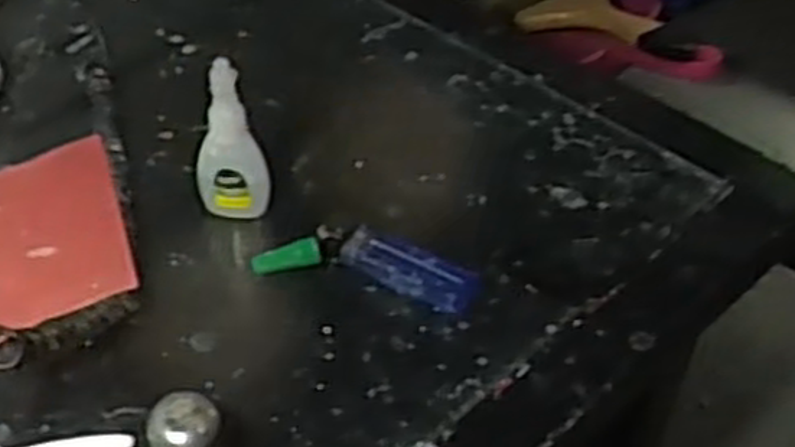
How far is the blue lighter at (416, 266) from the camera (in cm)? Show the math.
Edges: (343, 241), (472, 300)
Real size ≈ 6.8 cm
Size in pixels = sqrt((472 - 343)^2 + (300 - 241)^2) = 142 px
Focal length ≈ 1090 px
Distance = focal length * real size / size in pixels = 1090 * 6.8 / 142 = 52.2 cm
